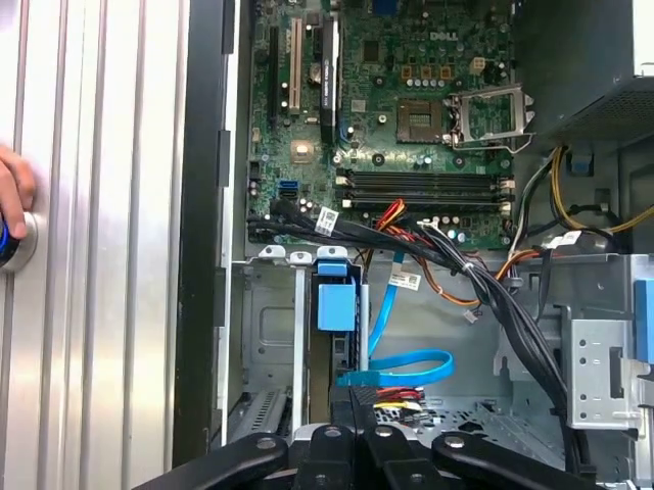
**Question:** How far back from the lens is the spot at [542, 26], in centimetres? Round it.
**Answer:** 34 centimetres or so.

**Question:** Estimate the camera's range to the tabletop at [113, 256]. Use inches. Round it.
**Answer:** Depth: 15 inches.

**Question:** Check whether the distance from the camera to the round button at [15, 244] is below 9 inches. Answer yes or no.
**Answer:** no

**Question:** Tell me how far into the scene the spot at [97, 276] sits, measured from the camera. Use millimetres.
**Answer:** 393 millimetres from the camera.

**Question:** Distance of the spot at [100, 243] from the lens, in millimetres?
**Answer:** 394 millimetres.

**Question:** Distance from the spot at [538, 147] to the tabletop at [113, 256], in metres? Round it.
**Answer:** Around 0.42 metres, point to point.

